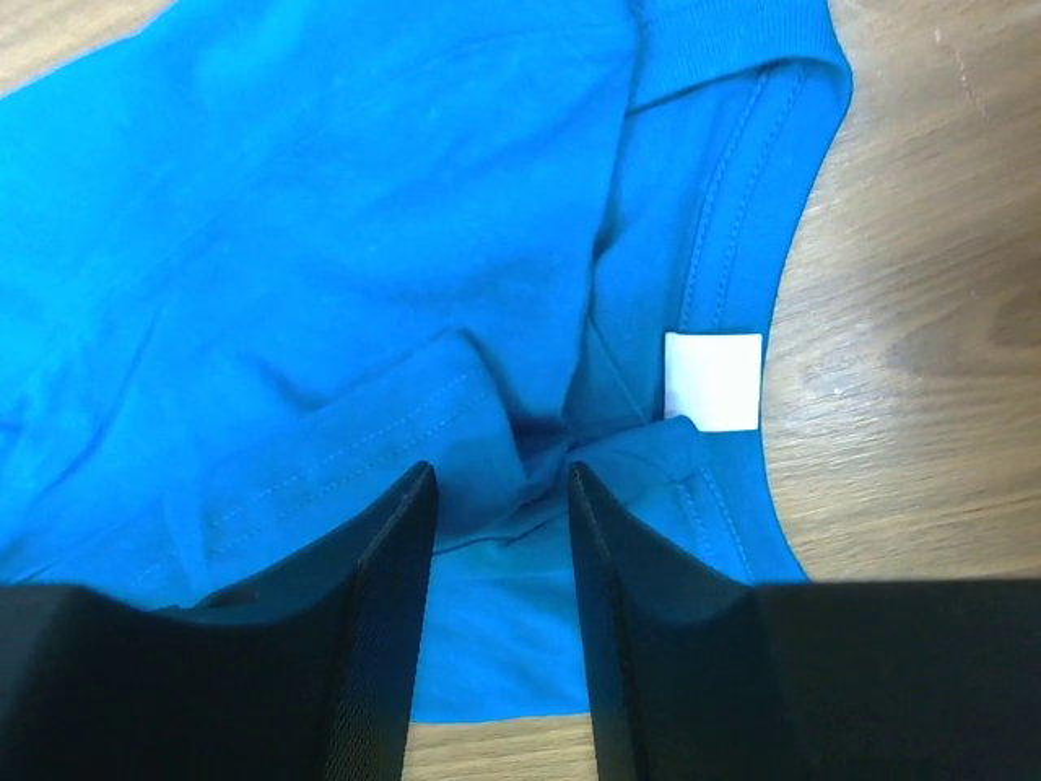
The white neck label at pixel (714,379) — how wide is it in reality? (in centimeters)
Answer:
2.4 cm
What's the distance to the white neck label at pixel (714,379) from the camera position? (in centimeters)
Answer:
16.0 cm
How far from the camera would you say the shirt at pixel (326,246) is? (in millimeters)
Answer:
166 mm
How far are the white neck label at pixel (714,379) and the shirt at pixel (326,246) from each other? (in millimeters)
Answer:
105 mm
